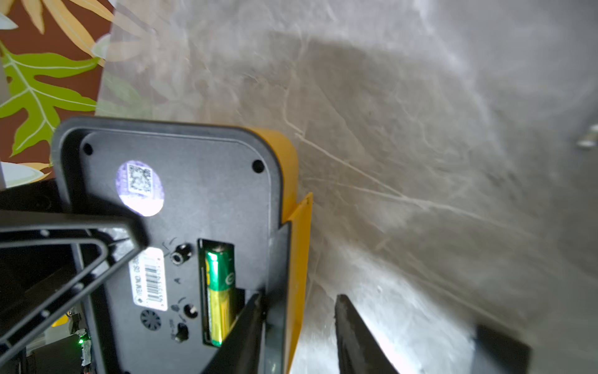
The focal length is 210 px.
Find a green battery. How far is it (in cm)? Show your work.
Pixel: (219, 255)
Opposite edges: (207, 295), (234, 294)
Span in the image = √((234 − 207)² + (295 − 294)²) = 27 px
True span ≈ 1.2 cm
Depth = focal length × true span / span in the image = 210 × 1.2 / 27 = 9.3 cm
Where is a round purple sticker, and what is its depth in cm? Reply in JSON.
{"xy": [140, 190], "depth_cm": 9.0}
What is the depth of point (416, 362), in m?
0.11
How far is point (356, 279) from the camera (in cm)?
13.1
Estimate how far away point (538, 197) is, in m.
0.09
